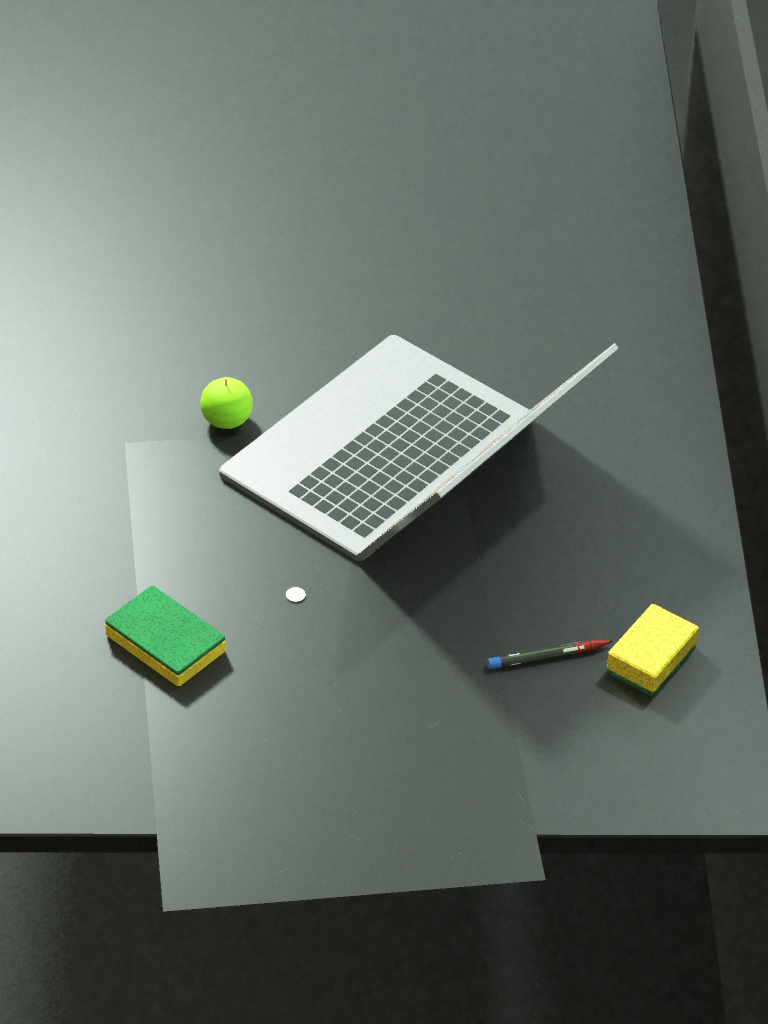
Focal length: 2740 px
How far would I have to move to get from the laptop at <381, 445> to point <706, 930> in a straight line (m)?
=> 0.96
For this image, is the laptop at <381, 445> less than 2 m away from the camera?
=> no
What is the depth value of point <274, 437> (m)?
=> 3.13
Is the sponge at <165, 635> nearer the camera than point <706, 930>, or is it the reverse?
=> sponge at <165, 635>
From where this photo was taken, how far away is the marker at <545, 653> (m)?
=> 2.90
